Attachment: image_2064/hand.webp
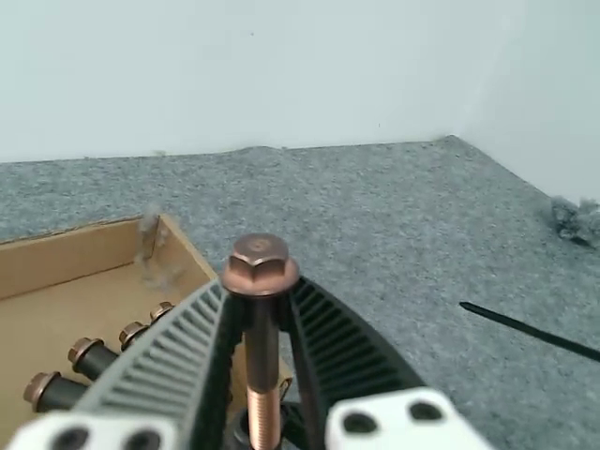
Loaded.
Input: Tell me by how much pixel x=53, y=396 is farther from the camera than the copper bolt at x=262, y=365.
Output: Approx. 0.105 meters
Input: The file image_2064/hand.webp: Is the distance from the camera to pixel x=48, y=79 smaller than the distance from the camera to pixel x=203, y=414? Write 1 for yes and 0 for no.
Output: 0
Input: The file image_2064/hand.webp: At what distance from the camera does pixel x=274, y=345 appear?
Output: Approx. 0.128 meters
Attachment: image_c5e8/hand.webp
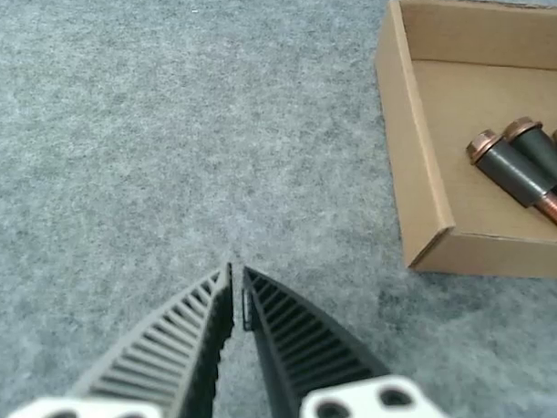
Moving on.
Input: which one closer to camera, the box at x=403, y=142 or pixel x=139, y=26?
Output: The box at x=403, y=142
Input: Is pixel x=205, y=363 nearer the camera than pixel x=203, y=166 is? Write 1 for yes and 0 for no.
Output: 1
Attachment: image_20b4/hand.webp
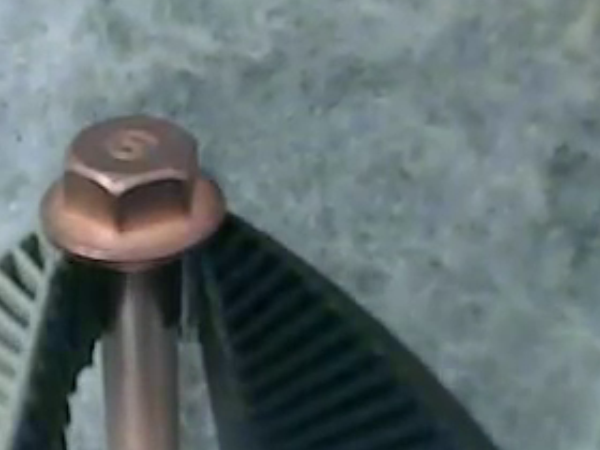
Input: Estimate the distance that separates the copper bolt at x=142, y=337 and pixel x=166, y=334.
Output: Approx. 0.003 meters
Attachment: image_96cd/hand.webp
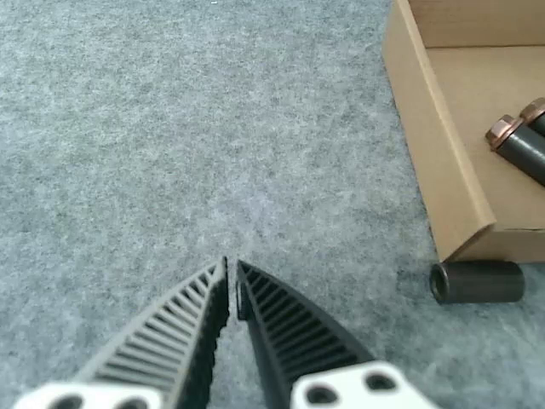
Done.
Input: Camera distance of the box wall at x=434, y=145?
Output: Approx. 0.172 meters
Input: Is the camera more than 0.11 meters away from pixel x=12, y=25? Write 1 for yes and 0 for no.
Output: 1
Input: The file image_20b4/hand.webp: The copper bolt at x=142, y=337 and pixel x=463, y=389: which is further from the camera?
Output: Pixel x=463, y=389
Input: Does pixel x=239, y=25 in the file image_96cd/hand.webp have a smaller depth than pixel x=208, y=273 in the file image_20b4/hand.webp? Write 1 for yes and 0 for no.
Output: 0
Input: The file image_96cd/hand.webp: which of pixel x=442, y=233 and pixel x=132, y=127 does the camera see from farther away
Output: Pixel x=132, y=127
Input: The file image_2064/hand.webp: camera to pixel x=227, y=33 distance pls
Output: Approx. 0.461 meters
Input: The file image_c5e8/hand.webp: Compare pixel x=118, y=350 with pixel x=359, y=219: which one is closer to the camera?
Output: Pixel x=118, y=350
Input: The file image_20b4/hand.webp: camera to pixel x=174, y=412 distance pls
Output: Approx. 0.126 meters
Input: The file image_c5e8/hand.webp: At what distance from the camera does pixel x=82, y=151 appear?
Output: Approx. 0.214 meters
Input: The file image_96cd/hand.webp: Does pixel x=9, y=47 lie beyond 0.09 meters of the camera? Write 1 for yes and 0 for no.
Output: 1
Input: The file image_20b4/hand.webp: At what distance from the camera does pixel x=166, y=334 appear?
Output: Approx. 0.120 meters
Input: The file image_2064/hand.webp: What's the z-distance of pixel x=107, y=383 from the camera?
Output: Approx. 0.082 meters
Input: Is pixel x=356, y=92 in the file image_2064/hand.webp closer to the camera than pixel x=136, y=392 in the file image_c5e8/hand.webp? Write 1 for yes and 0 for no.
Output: 0
